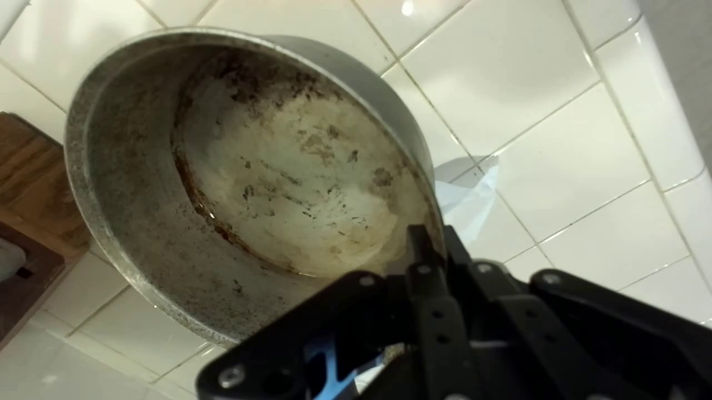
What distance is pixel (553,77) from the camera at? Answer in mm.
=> 310 mm
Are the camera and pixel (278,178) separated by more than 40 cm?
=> no
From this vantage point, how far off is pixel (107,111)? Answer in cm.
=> 15.6 cm
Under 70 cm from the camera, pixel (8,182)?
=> yes
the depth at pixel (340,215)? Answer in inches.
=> 8.4 in
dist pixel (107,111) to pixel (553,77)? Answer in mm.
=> 294 mm
